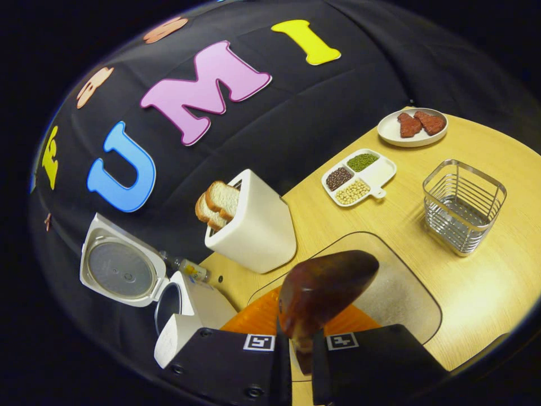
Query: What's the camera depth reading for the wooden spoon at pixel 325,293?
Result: 56 mm
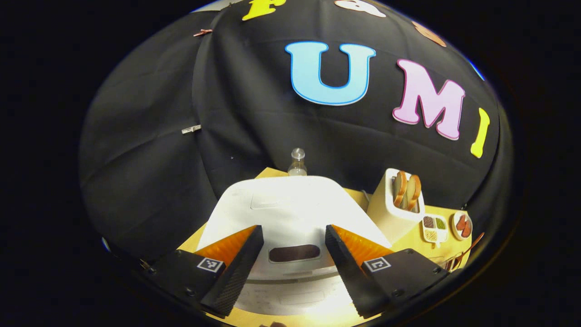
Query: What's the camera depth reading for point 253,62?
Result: 437 mm
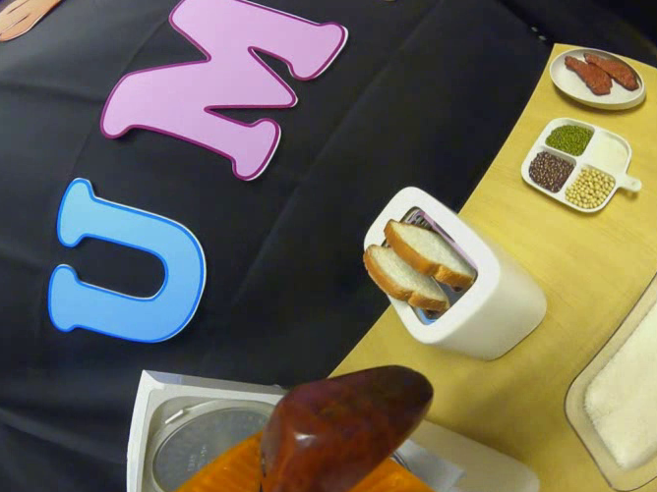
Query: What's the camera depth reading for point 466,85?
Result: 518 mm
